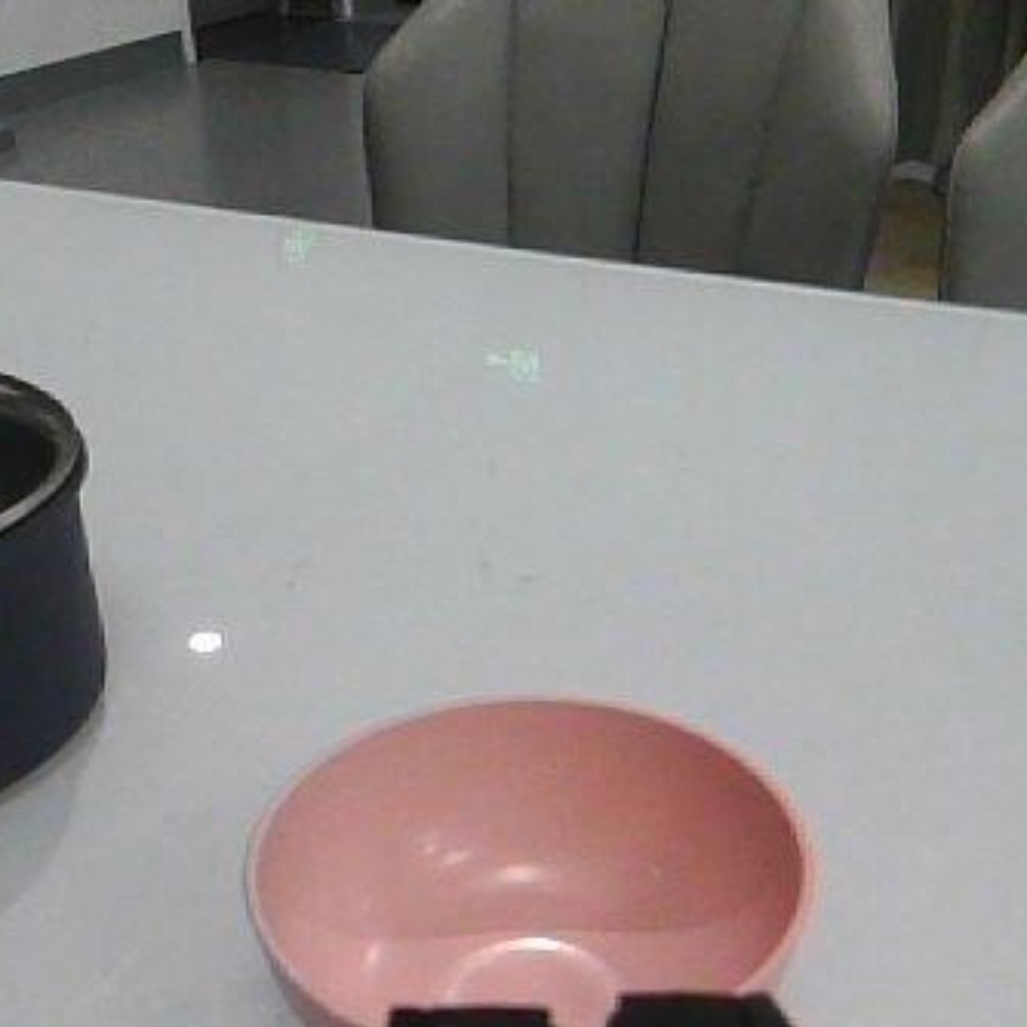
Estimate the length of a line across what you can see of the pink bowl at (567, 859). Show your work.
Real span ≈ 13.3 cm
Edges: (247, 881), (810, 888)
Span in pixels = √((810 − 247)² + (888 − 881)²) = 563 px
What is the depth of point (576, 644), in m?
0.56
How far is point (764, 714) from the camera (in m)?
0.52
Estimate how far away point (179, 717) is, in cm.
51.2
